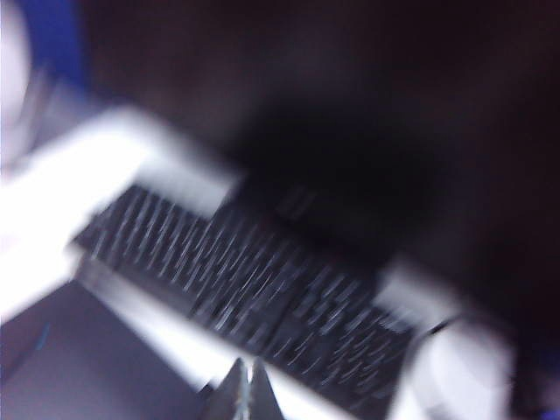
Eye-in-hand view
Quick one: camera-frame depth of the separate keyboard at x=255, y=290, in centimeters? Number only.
50.5
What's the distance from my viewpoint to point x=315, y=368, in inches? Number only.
17.9
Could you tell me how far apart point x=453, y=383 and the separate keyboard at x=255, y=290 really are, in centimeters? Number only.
27.2
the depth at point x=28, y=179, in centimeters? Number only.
58.7
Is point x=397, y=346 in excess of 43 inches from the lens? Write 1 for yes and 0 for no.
0
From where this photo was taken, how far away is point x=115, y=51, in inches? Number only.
16.8
